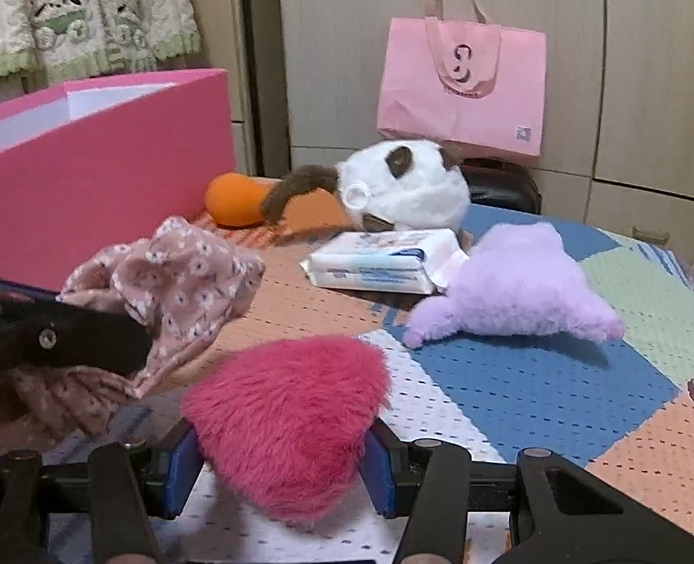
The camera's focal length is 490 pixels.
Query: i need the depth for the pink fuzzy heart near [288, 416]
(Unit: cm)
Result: 12.3 centimeters
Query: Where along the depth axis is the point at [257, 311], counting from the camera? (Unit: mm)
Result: 272 millimeters
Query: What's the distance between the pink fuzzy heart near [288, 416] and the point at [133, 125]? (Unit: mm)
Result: 249 millimeters
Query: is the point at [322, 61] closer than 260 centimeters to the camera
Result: Yes
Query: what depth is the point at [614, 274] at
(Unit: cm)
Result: 32.2 centimeters
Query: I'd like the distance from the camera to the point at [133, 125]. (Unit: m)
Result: 0.291 meters
